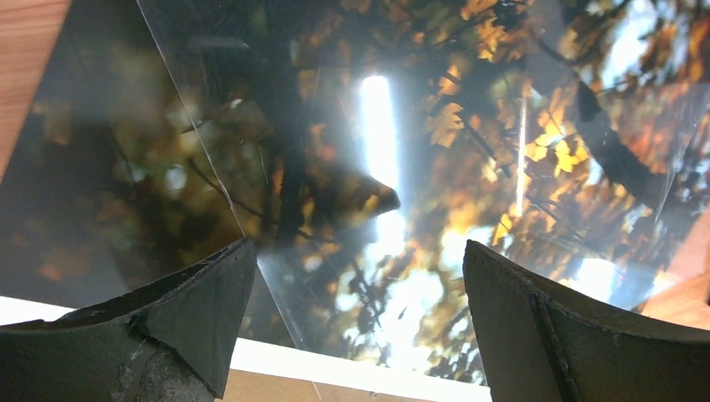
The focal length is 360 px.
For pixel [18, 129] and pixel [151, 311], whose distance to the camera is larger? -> pixel [18, 129]
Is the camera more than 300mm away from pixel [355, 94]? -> no
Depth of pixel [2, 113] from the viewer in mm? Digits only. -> 113
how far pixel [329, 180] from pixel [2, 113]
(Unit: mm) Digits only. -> 110
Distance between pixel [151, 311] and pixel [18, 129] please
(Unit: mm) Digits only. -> 89
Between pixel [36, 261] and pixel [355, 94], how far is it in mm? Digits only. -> 133
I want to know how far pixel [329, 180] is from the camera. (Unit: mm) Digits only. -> 159
